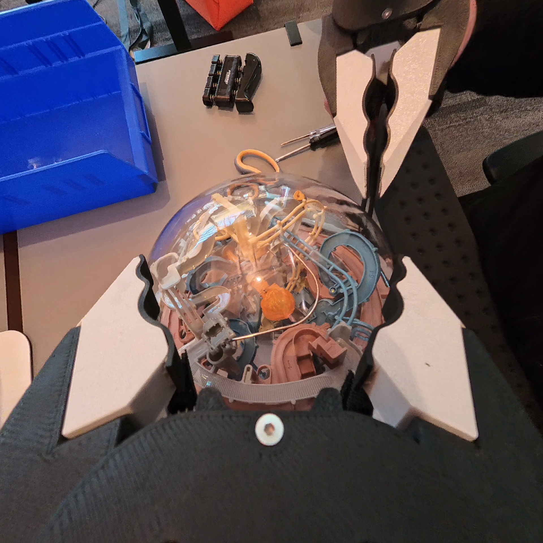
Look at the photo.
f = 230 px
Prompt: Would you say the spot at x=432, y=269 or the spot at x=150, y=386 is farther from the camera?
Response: The spot at x=432, y=269

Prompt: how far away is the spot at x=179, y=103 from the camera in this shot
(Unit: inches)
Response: About 13.9 inches

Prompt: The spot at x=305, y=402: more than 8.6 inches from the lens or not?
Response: No

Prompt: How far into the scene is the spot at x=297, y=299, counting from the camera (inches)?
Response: About 5.3 inches

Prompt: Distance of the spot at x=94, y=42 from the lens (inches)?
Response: About 11.8 inches

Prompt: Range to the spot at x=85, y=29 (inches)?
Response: About 11.2 inches

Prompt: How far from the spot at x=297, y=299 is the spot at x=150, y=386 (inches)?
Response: About 3.5 inches

